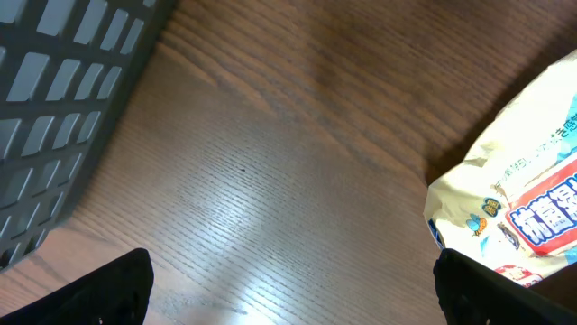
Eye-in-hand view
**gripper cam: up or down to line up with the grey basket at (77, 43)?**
up

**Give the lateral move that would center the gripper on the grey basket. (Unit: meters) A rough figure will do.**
0.11 left

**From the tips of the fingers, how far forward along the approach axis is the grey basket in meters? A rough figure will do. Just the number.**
0.09

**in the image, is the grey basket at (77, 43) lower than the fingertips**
no

